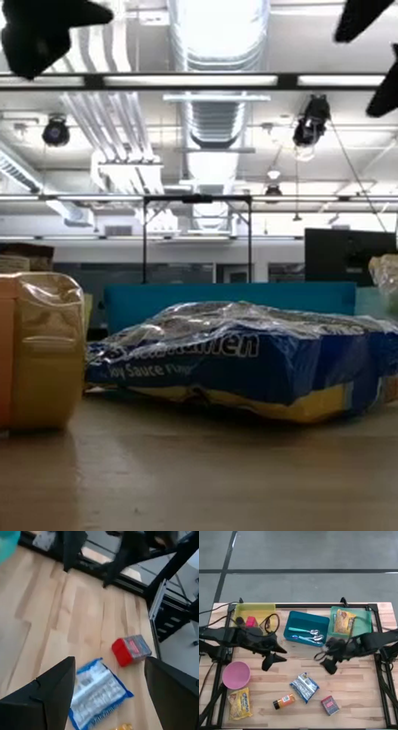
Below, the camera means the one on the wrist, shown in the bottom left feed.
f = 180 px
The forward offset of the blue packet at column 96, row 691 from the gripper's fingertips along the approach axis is 7 inches.
